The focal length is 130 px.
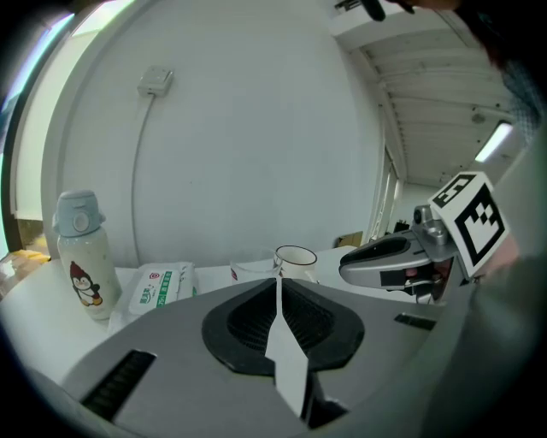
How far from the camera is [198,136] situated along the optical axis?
304 mm

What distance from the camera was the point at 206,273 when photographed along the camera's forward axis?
0.266 metres

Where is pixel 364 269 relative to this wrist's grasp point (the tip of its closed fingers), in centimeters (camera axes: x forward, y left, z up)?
(0.5, -8.6, -0.1)

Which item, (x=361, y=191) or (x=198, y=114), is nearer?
(x=198, y=114)

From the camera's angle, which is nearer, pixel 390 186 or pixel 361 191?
pixel 361 191

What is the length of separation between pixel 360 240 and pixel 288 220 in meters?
1.085

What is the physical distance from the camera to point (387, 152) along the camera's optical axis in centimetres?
197.1

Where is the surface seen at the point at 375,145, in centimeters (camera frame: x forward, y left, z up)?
(108.0, -109.3, 79.9)

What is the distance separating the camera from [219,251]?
0.417 meters

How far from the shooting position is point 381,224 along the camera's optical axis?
9.130ft

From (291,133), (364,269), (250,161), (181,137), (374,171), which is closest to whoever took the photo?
(364,269)

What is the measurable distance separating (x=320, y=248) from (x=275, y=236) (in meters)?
0.384

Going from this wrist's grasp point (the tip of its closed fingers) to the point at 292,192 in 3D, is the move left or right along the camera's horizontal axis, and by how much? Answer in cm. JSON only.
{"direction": "right", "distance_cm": 6.8}

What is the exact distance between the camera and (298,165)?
0.531 meters

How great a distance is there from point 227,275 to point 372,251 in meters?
0.292

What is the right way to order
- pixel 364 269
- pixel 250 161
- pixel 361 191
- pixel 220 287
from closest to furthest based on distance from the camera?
1. pixel 364 269
2. pixel 220 287
3. pixel 250 161
4. pixel 361 191

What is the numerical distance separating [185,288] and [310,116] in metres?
0.742

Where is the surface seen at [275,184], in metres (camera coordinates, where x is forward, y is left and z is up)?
(0.487, -0.002, 0.131)

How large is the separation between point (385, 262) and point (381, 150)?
1.847 meters

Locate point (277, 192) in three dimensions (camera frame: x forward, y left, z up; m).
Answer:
(0.502, -0.009, 0.100)

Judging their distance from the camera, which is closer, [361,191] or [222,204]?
[222,204]

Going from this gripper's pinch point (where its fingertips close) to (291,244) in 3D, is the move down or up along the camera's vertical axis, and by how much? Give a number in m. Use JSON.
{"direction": "down", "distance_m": 0.072}

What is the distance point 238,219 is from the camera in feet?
1.431

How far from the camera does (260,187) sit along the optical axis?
0.455 m

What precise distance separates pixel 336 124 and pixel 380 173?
1062mm

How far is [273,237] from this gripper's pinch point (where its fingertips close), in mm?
429

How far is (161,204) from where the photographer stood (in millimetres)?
290
